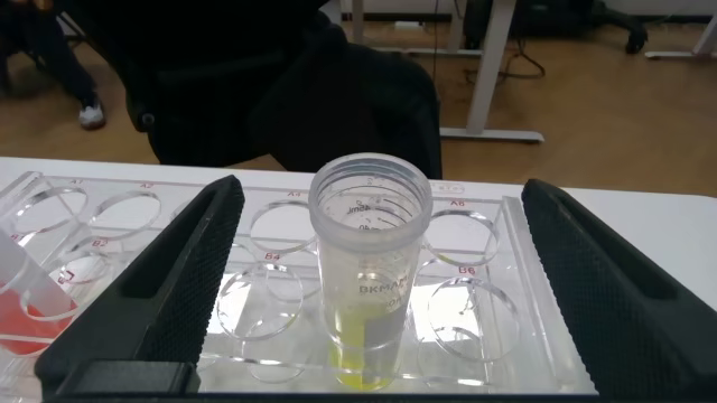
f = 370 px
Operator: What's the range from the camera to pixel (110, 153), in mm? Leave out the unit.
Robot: 1578
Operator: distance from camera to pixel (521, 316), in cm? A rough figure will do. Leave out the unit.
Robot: 19
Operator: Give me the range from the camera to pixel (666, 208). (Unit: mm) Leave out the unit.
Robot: 254
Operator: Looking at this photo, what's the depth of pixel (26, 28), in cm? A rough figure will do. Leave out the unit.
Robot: 156
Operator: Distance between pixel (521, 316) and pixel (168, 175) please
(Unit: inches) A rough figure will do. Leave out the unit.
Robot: 11
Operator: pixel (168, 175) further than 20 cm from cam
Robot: yes
